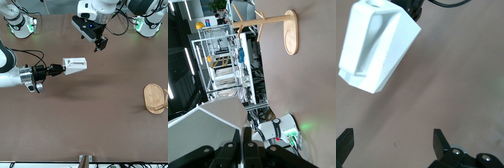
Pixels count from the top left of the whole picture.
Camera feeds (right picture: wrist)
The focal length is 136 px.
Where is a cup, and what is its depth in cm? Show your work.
Location: (376, 46)
Edges: (347, 27), (399, 61)
Size in pixels = sqrt((399 - 347)^2 + (61 - 27)^2) = 62 px
True size ≈ 9.8 cm
Distance from the camera = focal length * true size / size in pixels = 136 * 9.8 / 62 = 21.5 cm
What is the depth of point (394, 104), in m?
0.562
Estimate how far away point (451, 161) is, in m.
0.092
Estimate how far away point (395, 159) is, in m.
0.548
